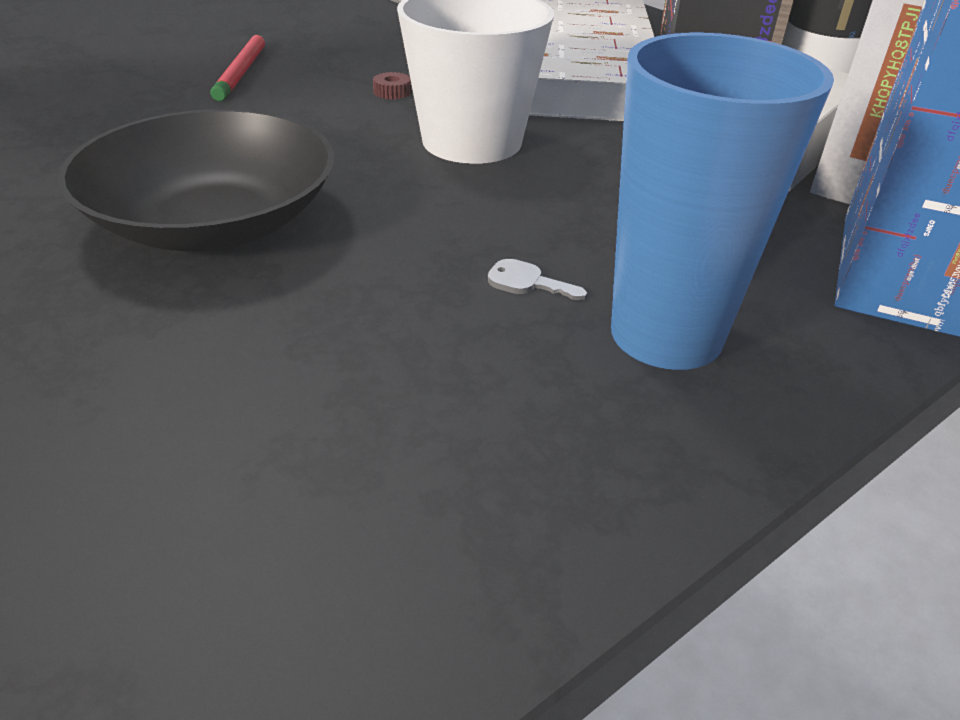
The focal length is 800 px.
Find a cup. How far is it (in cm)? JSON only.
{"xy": [703, 184], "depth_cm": 25.9}
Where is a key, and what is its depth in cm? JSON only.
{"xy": [528, 280], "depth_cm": 35.8}
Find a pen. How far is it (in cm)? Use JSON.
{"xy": [237, 68], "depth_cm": 53.2}
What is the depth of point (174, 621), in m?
0.224
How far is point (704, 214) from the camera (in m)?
0.267
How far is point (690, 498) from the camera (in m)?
0.266
